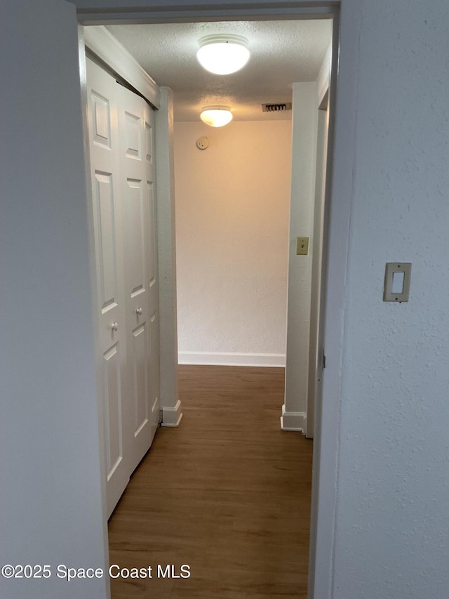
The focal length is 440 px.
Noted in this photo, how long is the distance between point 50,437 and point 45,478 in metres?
0.14

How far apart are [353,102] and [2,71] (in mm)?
950

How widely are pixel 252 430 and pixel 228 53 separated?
2.19 metres

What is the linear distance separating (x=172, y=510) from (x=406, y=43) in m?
2.08

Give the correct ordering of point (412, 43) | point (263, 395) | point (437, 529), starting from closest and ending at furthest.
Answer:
point (412, 43)
point (437, 529)
point (263, 395)

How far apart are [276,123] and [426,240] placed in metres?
2.86

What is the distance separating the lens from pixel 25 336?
1.33 metres

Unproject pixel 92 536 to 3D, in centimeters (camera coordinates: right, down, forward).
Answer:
(-43, 77, 144)

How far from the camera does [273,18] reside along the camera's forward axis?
3.99 ft

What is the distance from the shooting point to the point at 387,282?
1251mm

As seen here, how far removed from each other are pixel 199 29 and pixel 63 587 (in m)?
2.06

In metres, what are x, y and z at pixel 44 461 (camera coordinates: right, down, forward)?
(-0.57, 0.51, 1.39)

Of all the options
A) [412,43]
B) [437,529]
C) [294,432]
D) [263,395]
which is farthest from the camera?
[263,395]

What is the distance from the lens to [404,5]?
1.14 meters

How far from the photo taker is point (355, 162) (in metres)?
1.21

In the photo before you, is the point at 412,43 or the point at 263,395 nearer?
the point at 412,43

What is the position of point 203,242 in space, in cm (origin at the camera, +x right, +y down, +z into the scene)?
(-19, -52, 405)

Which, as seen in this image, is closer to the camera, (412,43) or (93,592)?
(412,43)

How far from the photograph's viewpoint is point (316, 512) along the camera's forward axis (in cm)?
140

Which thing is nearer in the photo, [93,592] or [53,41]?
[53,41]

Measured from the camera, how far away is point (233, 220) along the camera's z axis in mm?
3977

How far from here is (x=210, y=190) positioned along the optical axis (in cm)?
395

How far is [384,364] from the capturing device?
129 cm
